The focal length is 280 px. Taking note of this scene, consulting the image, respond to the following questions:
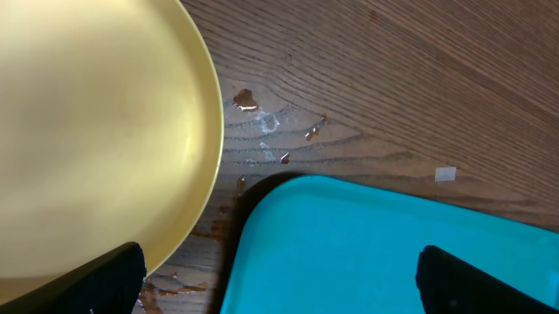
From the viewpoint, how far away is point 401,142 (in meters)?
0.236

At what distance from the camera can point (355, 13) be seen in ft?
0.691

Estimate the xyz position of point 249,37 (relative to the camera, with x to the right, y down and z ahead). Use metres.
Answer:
(-0.021, -0.079, 0.184)

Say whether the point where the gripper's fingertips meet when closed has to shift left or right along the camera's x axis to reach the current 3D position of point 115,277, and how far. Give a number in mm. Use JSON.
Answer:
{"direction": "left", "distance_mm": 46}

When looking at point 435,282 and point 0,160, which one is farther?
point 0,160

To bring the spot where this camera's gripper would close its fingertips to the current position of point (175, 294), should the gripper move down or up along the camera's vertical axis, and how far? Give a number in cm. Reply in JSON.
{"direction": "down", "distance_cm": 5.4}

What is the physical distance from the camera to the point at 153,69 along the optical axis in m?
0.161

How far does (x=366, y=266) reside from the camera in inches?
9.03

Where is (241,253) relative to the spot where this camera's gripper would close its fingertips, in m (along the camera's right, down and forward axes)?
(-0.025, 0.030, 0.094)

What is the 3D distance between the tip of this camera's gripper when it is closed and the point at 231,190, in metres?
0.099

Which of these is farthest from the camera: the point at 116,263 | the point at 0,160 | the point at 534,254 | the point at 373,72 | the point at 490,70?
the point at 534,254

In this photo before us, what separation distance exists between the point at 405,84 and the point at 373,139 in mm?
55

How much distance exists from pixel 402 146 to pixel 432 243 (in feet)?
0.313

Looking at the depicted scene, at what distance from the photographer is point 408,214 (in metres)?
0.240

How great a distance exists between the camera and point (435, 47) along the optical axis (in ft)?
0.790

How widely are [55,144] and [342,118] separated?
0.180m

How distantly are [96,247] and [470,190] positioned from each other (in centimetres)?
30.8

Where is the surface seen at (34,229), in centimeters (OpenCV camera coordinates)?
(-13.1, 3.8, 14.9)

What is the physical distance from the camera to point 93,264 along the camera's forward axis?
2.93 inches

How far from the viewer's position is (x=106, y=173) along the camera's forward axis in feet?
0.519

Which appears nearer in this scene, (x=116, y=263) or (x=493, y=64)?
(x=116, y=263)

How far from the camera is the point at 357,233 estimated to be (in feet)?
0.733

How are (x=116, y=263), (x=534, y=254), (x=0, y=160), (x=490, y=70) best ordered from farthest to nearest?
(x=534, y=254)
(x=490, y=70)
(x=0, y=160)
(x=116, y=263)

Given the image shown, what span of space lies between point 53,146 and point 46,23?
0.063 metres

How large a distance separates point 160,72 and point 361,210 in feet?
0.562

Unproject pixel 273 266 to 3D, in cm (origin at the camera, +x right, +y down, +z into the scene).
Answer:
(-0.5, 7.7, 20.1)
